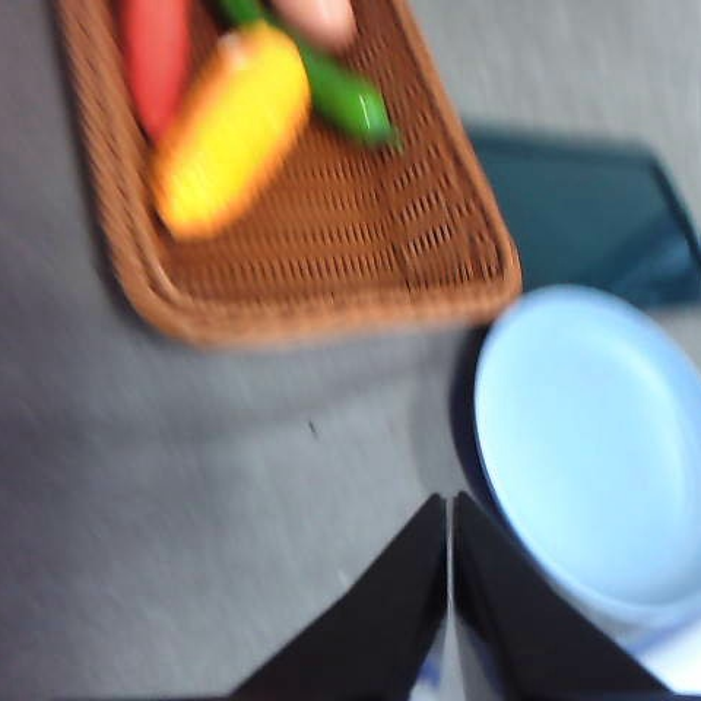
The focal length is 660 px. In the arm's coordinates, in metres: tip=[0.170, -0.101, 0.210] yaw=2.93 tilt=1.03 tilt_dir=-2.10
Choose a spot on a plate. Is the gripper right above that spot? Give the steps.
Plate: at (608, 446)
Where the gripper would land: (234, 668)
Gap right in the picture ≈ 0.208 m
Gap up in the picture ≈ 0.141 m
Picture right, in the arm's axes = (cos(yaw), sin(yaw)) = (cos(2.93), sin(2.93)) = (-0.978, 0.210)
Picture up, in the arm's axes = (-sin(yaw), cos(yaw)) = (-0.210, -0.978)
Move = gap right * picture right + gap up * picture up = 0.208 * (-0.978, 0.210) + 0.141 * (-0.210, -0.978) = (-0.233, -0.094) m
New position = tip + move = (0.170, -0.101) + (-0.233, -0.094) = (-0.063, -0.195) m
Length of the move = sqrt((-0.233)^2 + (-0.094)^2) = 0.251 m
Lined up (within 0.02 m)? 0.251 >= 0.02, so no
